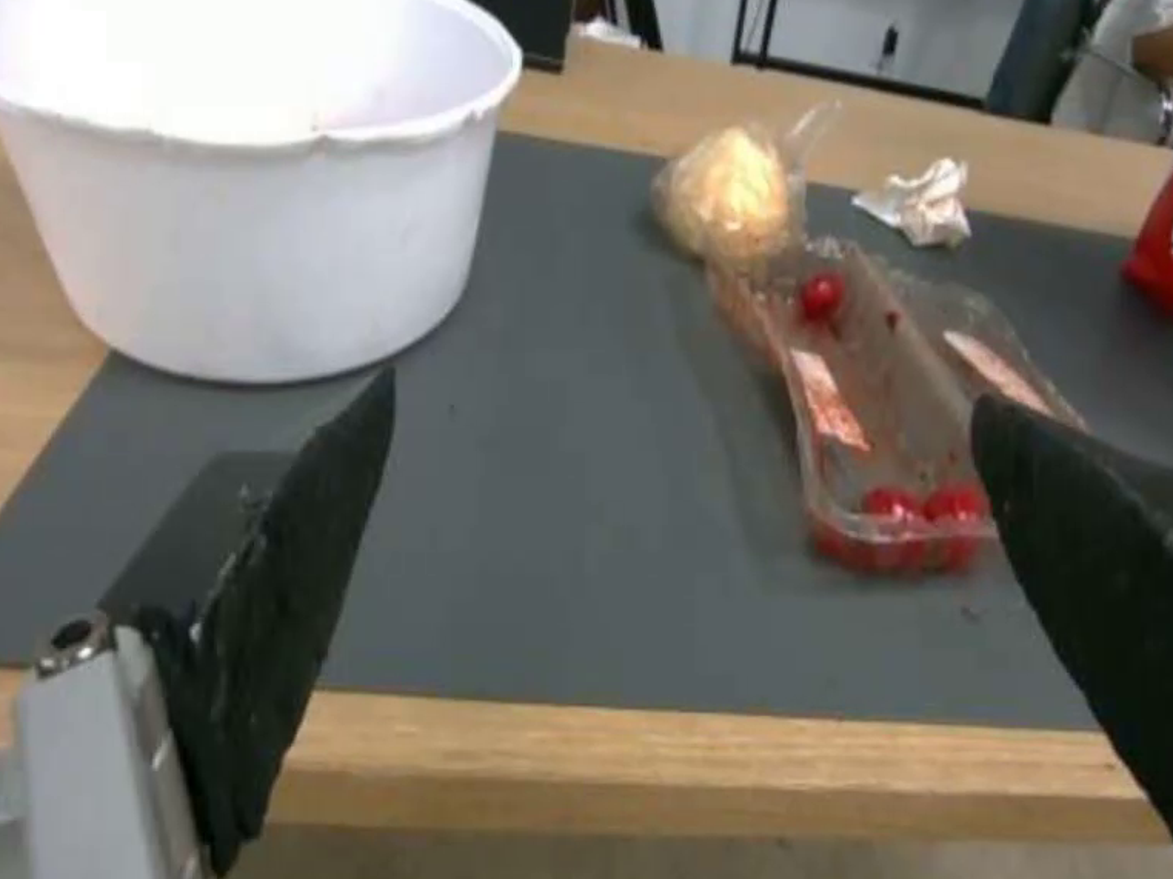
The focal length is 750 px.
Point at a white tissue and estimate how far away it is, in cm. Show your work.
Position in the image: (924, 208)
Edges: (855, 205), (961, 202)
Span in pixels = √((961 − 855)² + (205 − 202)²) = 106 px
Physical span ≈ 7.4 cm
Distance = focal length × physical span / span in pixels = 750 × 7.4 / 106 = 52.4 cm
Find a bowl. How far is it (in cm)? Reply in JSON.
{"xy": [240, 216], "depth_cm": 27.0}
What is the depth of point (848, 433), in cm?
34.8
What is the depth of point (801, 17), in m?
3.049
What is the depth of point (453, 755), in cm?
22.6
